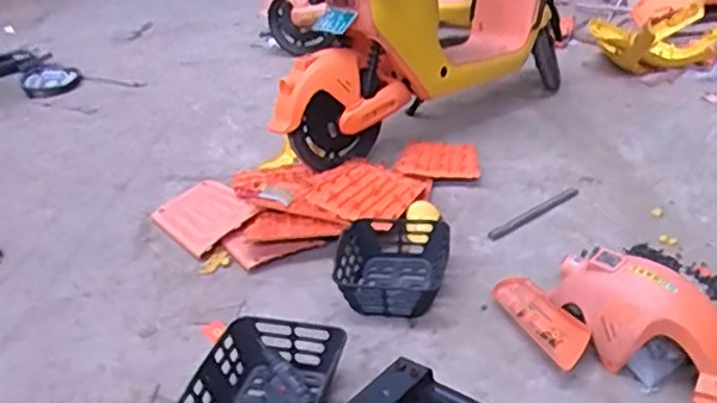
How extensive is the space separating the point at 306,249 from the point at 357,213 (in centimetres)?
19.2

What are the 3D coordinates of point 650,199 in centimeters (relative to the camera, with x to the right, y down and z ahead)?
(97.9, -0.8, 228.6)

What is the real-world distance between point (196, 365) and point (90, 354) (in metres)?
0.349

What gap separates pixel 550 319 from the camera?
170.6 cm

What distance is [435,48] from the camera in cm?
280.6

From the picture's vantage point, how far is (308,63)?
2477 mm

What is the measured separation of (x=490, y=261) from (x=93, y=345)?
111.3 centimetres

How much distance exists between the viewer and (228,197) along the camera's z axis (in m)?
2.316

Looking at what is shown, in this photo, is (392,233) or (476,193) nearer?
(392,233)

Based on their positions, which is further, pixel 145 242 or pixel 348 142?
pixel 348 142

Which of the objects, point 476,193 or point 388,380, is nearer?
point 388,380

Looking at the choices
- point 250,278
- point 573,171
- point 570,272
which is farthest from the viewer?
point 573,171

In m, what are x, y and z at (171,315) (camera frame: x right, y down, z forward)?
(-0.502, 0.304, 1.833)

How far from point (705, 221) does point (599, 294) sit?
2.703 ft

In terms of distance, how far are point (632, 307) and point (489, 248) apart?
635 mm

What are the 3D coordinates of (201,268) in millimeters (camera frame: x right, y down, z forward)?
(-461, 196, 2003)

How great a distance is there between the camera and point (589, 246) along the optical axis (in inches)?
81.30

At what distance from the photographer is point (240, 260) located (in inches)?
81.19

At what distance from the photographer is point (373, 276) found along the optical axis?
1963mm

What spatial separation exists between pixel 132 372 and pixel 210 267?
44.6 cm

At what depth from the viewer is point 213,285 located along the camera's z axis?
1.968 metres

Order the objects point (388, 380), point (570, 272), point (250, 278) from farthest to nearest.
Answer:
1. point (250, 278)
2. point (570, 272)
3. point (388, 380)

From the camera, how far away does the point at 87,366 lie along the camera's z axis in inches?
65.22
